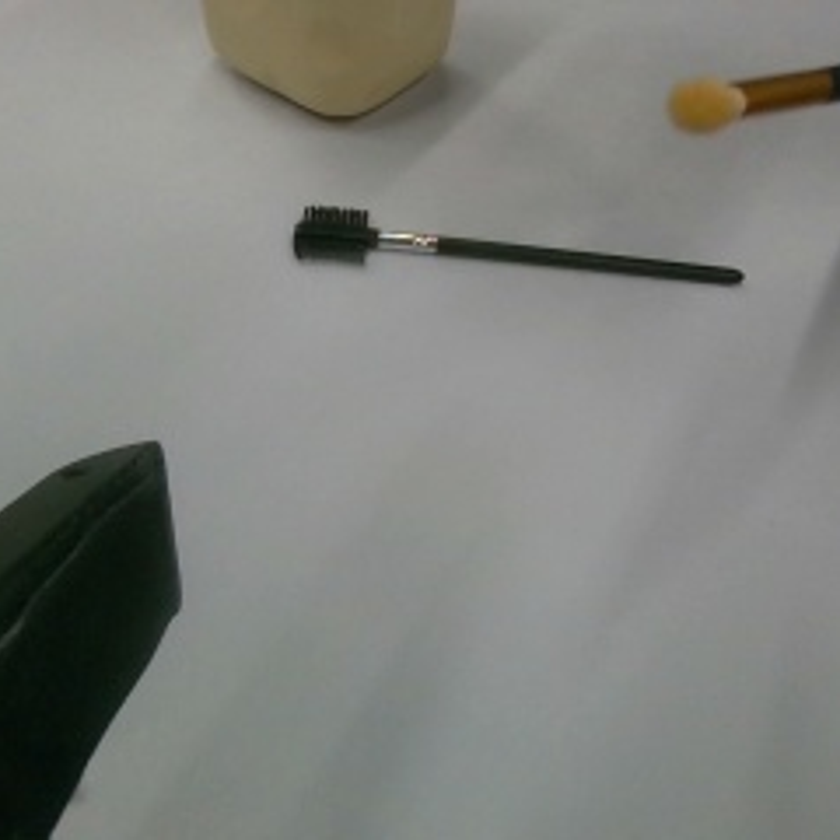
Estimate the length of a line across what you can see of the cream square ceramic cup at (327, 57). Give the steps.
Physical span ~ 8.7 cm
Edges: (222, 57), (439, 57)
Apparent span = 439 - 222 = 217 px
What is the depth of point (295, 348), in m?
0.237
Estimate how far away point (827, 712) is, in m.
0.192
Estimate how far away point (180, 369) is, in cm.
22.7
